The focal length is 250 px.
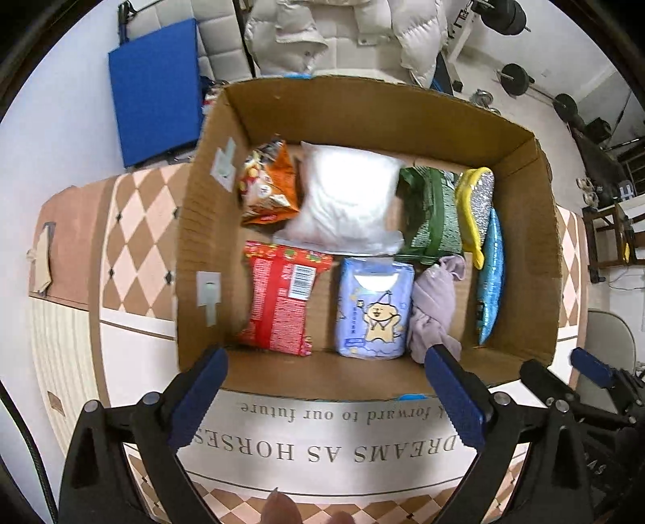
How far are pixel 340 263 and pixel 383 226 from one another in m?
0.06

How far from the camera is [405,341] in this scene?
23.3cm

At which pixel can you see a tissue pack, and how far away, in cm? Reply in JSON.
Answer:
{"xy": [375, 311], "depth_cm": 23.4}

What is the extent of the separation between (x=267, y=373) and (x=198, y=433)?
195 millimetres

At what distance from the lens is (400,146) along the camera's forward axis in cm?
25.4

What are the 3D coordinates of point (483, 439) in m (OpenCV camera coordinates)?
(0.050, 0.053, 0.053)

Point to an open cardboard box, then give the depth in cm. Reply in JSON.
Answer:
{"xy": [363, 117], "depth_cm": 21.4}

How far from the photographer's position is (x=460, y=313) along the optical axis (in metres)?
0.26

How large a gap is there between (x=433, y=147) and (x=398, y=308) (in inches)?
7.54

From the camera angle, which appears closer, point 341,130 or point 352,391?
point 352,391

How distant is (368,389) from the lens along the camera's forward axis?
6.42 inches

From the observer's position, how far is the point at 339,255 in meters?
0.26

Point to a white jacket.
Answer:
(343, 33)

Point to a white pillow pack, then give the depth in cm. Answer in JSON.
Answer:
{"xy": [347, 198], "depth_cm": 20.8}

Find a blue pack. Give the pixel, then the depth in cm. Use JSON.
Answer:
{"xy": [492, 275], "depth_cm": 23.4}

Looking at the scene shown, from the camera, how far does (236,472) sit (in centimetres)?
24.5

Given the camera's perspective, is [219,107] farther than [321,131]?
No

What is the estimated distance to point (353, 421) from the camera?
0.26 meters

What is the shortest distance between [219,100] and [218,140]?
3.9 cm

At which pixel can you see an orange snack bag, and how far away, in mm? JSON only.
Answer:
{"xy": [269, 184], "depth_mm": 215}

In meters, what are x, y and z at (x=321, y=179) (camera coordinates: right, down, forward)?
(-0.002, -0.082, 0.207)

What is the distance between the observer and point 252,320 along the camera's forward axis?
0.22m

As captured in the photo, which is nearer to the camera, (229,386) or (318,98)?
(229,386)
